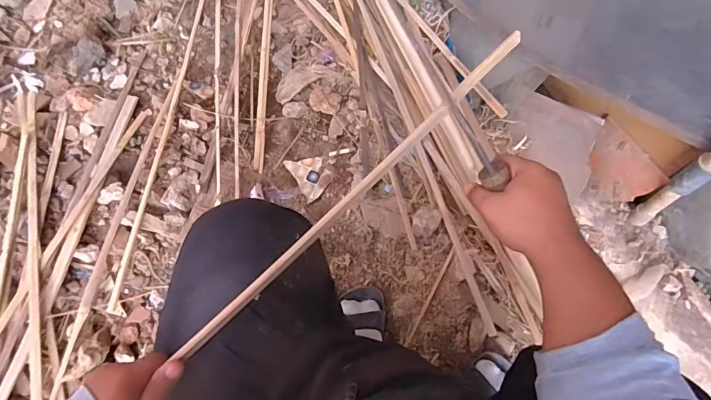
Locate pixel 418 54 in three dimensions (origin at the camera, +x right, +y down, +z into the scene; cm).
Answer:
(14.4, -33.2, 95.2)

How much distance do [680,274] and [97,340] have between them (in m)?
1.043

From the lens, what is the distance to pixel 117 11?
42.67 inches

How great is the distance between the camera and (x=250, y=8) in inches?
39.71

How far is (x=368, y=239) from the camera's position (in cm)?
84.8

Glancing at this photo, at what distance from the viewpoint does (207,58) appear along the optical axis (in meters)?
1.070

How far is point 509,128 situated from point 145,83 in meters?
0.856

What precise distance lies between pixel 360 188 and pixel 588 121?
543 millimetres

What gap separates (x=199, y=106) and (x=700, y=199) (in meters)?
0.990

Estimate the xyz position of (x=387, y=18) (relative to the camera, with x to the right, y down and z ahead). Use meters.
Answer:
(0.076, -0.431, 0.987)

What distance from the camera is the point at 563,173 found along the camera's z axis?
0.814 m

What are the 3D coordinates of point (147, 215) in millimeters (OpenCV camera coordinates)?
(-422, 31, 839)

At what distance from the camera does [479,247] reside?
804mm

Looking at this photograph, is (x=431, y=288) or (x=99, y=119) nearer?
(x=431, y=288)

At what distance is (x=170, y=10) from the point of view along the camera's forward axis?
3.604 ft

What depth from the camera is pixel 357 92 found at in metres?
0.921

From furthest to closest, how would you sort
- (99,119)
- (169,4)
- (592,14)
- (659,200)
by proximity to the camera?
(169,4)
(99,119)
(659,200)
(592,14)

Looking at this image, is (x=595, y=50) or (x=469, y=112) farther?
(x=469, y=112)

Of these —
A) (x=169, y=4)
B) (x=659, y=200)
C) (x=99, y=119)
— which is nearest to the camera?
(x=659, y=200)

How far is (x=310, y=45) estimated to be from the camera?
101.6 cm

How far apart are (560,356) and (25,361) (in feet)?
2.818

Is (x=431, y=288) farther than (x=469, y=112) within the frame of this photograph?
No

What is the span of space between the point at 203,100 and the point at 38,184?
391 mm
